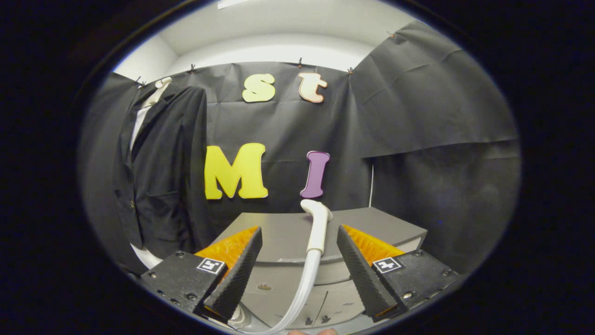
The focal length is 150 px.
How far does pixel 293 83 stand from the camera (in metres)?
0.788

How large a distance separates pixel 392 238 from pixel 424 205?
1.072 ft

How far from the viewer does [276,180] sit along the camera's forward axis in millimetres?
784

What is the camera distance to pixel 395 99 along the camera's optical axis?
0.516 m

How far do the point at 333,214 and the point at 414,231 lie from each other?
0.303 m

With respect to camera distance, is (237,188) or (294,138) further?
(294,138)

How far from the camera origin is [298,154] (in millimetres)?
822

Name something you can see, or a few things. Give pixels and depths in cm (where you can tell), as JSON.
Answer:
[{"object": "pale hanger", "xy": [161, 86]}, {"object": "booth wall", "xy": [418, 117], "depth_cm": 41.4}, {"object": "dark jacket", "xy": [161, 172]}]

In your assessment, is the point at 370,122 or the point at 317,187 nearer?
the point at 370,122

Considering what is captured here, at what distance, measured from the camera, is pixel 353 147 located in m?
0.881

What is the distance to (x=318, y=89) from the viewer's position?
2.704 feet

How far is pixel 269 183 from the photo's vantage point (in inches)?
29.93

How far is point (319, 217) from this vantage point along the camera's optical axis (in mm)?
367

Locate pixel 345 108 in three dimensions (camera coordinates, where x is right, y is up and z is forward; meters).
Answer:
(0.283, 0.482, 0.877)

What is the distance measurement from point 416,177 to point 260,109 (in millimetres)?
866

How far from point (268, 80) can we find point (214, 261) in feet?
3.286

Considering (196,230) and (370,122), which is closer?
(196,230)

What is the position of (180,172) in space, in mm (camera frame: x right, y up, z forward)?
(-302, 3, 291)
